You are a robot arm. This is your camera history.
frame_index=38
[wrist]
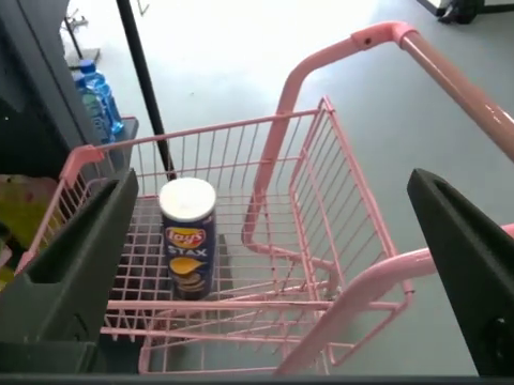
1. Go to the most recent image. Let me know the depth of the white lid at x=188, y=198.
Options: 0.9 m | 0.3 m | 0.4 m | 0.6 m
0.4 m
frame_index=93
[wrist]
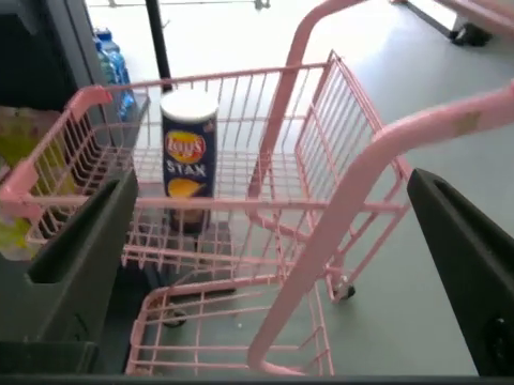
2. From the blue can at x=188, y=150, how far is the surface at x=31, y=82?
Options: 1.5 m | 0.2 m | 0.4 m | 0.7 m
0.4 m
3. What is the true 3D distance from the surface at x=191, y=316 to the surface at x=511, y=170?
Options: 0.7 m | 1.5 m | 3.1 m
1.5 m
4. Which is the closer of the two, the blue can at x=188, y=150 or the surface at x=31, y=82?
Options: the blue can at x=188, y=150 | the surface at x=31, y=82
the blue can at x=188, y=150
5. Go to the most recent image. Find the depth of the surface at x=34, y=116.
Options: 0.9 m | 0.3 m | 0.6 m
0.6 m
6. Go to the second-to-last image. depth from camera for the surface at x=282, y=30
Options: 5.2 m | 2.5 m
2.5 m
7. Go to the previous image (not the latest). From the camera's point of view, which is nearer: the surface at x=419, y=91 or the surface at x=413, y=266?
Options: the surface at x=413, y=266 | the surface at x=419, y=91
the surface at x=413, y=266
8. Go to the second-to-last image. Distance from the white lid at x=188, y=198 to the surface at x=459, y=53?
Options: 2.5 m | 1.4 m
2.5 m
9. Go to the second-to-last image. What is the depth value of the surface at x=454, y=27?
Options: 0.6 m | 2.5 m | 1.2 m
2.5 m
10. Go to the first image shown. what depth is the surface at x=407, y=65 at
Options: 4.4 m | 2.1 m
2.1 m
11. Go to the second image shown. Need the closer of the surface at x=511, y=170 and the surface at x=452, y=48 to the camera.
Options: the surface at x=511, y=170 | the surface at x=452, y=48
the surface at x=511, y=170
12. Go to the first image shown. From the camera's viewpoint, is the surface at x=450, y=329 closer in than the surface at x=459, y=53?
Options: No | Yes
Yes
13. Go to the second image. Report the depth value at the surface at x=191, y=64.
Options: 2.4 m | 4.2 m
2.4 m
